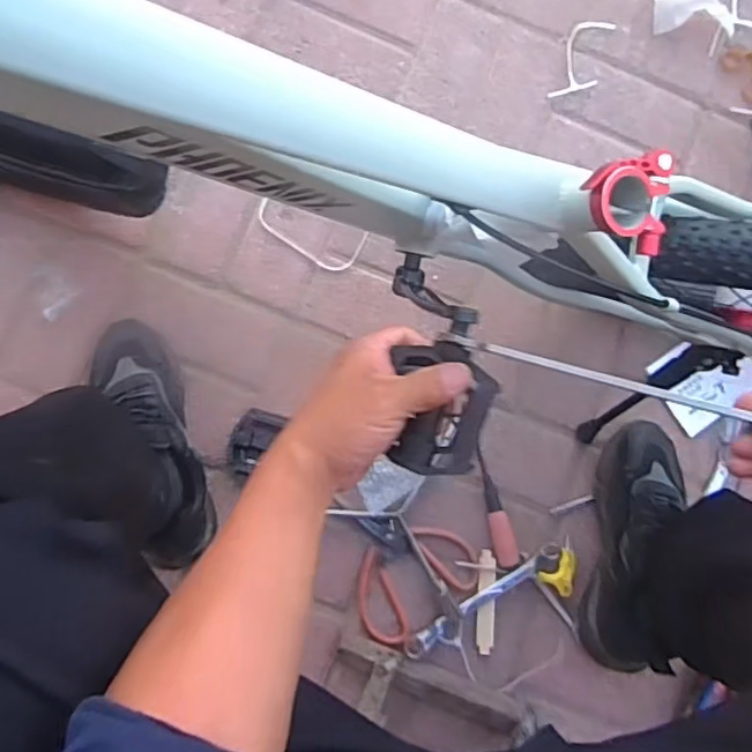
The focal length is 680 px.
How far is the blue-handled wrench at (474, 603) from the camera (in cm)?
79.6
